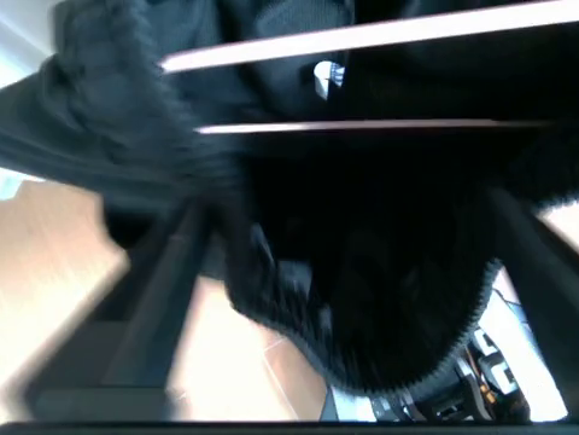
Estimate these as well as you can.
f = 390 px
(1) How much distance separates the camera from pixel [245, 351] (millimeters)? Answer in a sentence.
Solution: Pixel [245, 351] is at a depth of 1189 millimeters.
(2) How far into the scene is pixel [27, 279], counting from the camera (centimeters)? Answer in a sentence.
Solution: The distance from the camera to pixel [27, 279] is 130.0 centimeters.
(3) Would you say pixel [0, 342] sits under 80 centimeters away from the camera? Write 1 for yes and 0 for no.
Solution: 0
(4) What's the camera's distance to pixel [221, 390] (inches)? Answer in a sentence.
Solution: Pixel [221, 390] lies at roughly 46.5 inches from the camera.
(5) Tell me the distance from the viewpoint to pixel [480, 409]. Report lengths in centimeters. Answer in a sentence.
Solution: Looking through the camera, pixel [480, 409] is about 84.2 centimeters away.
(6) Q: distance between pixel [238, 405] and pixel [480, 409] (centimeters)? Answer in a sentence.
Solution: The segment joining pixel [238, 405] and pixel [480, 409] has a length of 67.5 centimeters.
